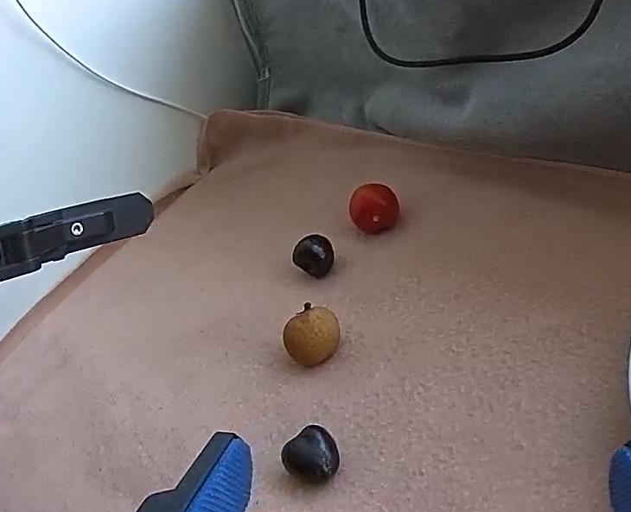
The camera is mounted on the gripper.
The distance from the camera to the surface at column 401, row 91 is 14.9 inches.
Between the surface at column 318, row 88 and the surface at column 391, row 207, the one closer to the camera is the surface at column 391, row 207.
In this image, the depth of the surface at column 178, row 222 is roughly 17.3 inches.
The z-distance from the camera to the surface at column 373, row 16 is 13.4 inches.
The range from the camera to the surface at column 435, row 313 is 10.3 inches.
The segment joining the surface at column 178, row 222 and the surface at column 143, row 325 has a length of 4.7 inches.
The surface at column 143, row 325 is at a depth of 13.6 inches.
